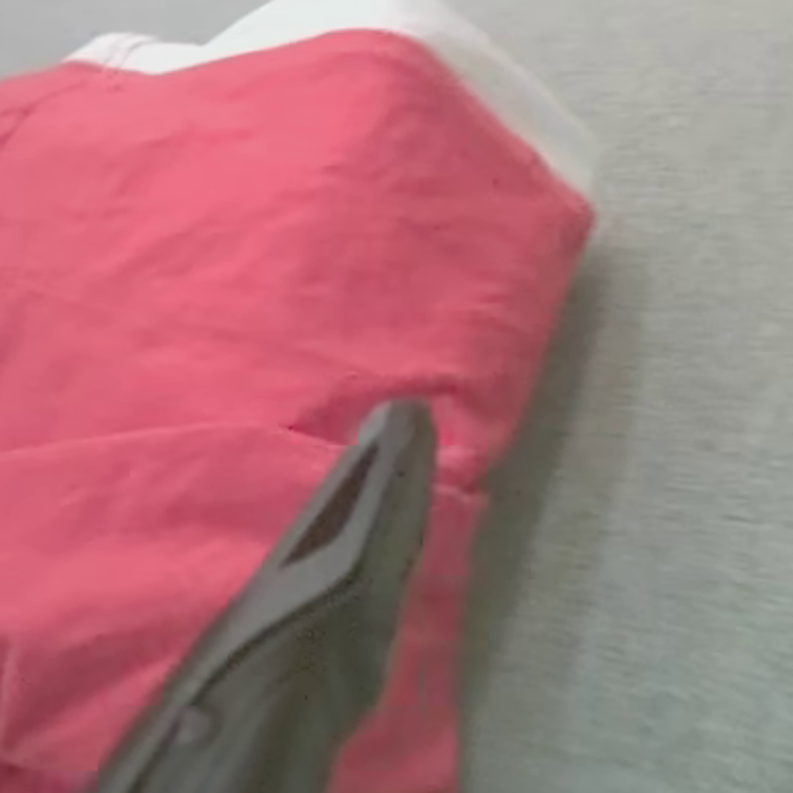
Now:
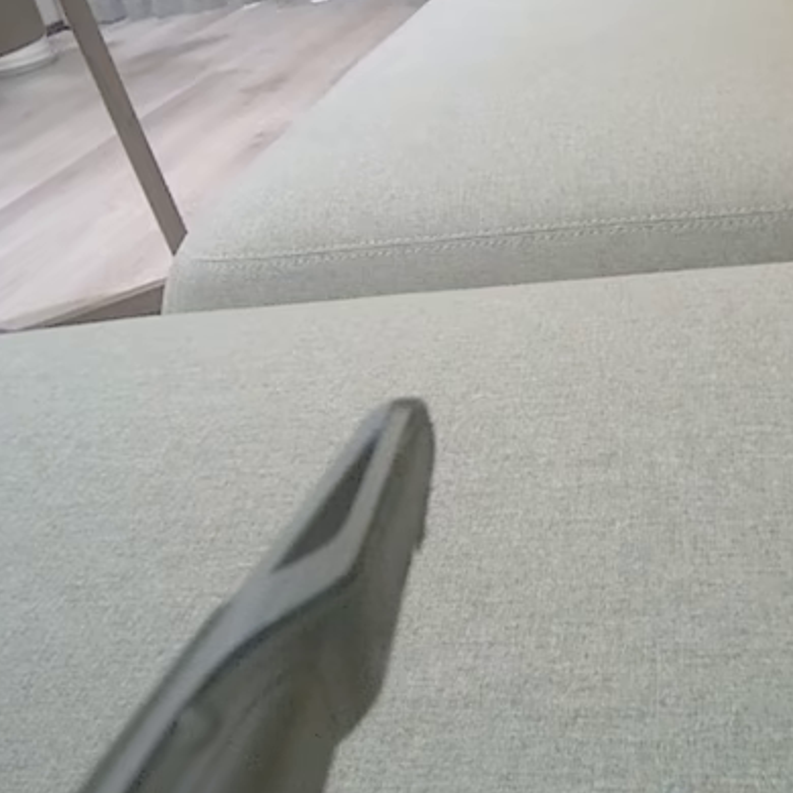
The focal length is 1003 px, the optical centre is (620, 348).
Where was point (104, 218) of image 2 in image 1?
out of view
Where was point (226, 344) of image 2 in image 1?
[485, 3]
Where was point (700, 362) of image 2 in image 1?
out of view
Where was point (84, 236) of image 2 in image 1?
out of view
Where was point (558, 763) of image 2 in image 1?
out of view
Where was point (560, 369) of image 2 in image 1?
out of view
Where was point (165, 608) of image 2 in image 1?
hidden
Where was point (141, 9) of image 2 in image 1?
out of view
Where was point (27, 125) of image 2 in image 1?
out of view
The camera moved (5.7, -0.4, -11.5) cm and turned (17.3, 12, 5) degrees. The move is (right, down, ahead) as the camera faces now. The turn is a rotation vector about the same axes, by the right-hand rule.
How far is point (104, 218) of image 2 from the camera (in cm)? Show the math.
Same point in image 1: out of view, so can't triangulate
Depth by eye ~ 185.9 cm
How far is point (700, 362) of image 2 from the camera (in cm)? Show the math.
Same point in image 1: out of view, so can't triangulate
Depth by eye ~ 40.3 cm
